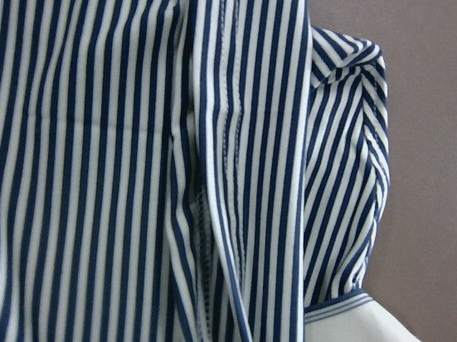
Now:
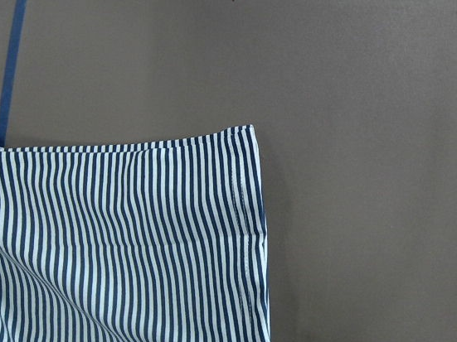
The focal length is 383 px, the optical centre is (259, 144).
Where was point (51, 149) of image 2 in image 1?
out of view
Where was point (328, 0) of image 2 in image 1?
out of view
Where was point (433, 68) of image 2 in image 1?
out of view
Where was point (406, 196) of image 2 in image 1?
out of view
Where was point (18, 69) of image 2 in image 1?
out of view
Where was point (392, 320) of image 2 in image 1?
out of view
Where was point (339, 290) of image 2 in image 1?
out of view
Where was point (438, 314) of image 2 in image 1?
out of view
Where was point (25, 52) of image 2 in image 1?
out of view
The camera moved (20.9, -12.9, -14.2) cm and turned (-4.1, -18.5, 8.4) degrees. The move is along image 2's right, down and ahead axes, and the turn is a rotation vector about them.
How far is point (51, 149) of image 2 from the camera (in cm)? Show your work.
Same point in image 1: out of view, so can't triangulate
Depth by eye ≈ 31.8 cm
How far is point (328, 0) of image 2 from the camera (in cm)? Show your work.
Same point in image 1: out of view, so can't triangulate
Depth by eye ≈ 29.7 cm
